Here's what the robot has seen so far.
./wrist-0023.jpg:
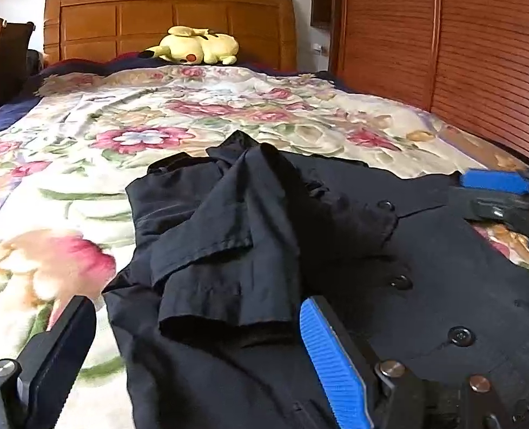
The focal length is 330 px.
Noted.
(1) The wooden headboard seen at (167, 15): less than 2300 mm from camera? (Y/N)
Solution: Y
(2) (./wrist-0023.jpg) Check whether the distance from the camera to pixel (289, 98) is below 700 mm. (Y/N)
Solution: N
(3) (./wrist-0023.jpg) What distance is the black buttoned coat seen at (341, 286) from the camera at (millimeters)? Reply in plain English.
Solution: Depth: 280 mm.
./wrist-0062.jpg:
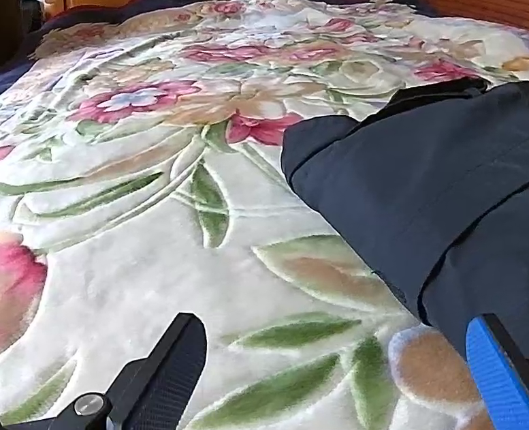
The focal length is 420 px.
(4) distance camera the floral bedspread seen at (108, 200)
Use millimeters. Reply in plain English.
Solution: It's about 344 mm away.
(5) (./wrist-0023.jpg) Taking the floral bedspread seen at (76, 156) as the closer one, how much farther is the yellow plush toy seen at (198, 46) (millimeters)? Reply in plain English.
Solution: The yellow plush toy seen at (198, 46) is 914 mm farther back.
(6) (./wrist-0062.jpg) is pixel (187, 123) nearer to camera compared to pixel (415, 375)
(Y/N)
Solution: N
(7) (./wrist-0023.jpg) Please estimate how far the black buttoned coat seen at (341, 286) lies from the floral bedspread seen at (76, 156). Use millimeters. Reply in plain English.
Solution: 461 mm or so.
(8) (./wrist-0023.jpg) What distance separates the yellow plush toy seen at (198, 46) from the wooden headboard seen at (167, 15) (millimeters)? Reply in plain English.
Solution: The distance is about 314 mm.
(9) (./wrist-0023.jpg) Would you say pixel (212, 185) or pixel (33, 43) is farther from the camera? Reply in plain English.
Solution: Pixel (33, 43) is more distant.
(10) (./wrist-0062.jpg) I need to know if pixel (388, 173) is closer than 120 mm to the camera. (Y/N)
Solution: N
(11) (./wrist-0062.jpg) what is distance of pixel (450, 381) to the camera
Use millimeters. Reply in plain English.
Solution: Somewhere near 174 mm.
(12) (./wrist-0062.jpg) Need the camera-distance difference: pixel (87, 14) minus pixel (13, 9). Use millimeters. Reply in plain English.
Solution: It's 230 mm deeper.
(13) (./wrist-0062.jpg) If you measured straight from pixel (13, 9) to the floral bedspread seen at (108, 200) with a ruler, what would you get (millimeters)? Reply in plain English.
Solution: Just about 1219 mm.
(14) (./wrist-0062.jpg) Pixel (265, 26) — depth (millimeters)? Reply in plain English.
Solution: Roughly 1171 mm.
